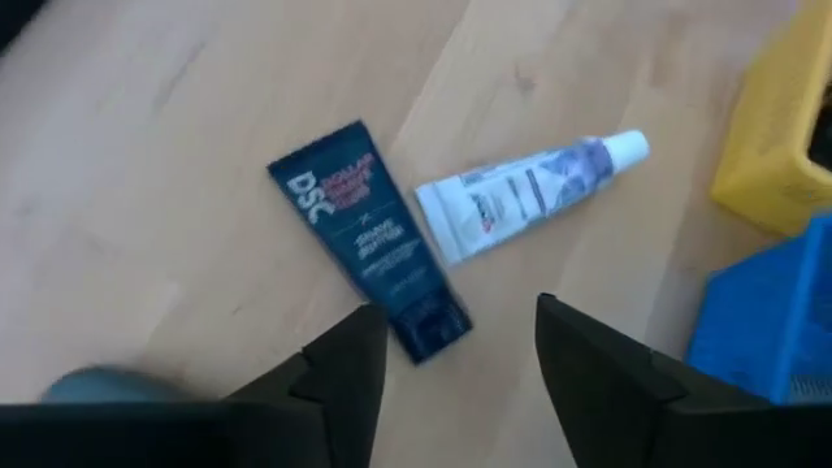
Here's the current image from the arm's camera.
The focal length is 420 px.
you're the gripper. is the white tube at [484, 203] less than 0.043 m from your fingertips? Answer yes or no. No.
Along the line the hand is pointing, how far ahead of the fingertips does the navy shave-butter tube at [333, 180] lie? Approx. 2.8 in.
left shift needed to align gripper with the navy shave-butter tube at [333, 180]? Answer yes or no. Yes.
